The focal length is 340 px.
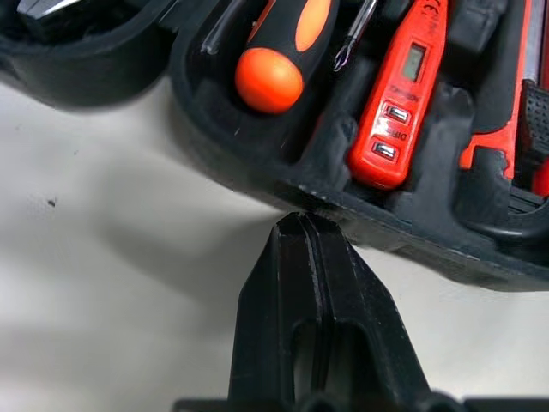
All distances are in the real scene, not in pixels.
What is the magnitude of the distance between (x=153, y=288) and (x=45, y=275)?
30 mm

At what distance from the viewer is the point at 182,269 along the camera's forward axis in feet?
0.322

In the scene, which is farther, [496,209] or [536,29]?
[536,29]

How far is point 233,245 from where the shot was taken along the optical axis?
0.102m

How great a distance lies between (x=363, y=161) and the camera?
95 mm

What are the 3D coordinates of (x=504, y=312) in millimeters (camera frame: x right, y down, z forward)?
(72, 34, 107)

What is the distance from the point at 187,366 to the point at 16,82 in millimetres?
104

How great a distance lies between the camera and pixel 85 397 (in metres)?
0.085

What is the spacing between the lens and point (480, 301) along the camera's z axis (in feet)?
0.352

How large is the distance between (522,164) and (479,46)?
44mm

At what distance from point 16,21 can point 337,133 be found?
9.6cm

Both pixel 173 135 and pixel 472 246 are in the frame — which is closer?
pixel 472 246

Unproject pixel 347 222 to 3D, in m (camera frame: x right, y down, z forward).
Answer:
(0.019, 0.004, 0.094)

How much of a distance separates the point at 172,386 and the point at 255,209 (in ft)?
0.176

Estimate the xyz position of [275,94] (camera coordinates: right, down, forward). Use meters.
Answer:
(-0.001, -0.032, 0.096)

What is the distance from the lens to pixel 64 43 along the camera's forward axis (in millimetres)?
97

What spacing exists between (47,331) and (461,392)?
116 mm

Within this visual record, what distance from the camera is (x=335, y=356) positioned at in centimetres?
6.1

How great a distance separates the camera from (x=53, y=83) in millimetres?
97

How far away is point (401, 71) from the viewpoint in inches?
4.18

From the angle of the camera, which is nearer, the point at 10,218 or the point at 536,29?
the point at 10,218
